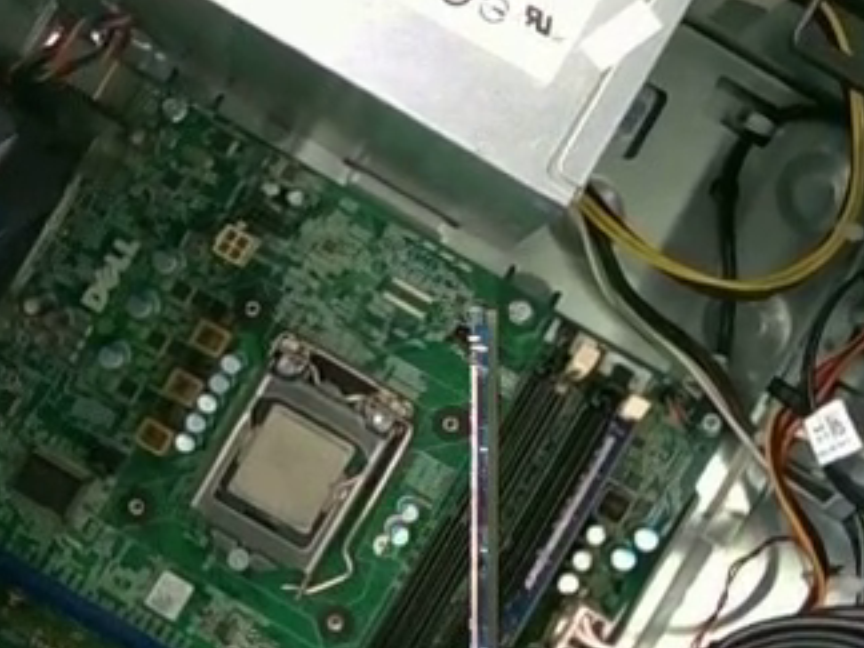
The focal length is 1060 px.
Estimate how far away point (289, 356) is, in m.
0.343
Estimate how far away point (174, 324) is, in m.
0.347
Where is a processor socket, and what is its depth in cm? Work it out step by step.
Position in the image: (318, 438)
Endpoints: (258, 549), (354, 371)
Apparent size = √((354 − 258)² + (549 − 371)²) = 202 px
True size ≈ 6.5 cm
Depth = focal length × true size / apparent size = 1060 × 6.5 / 202 = 34.1 cm
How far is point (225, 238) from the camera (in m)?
0.340
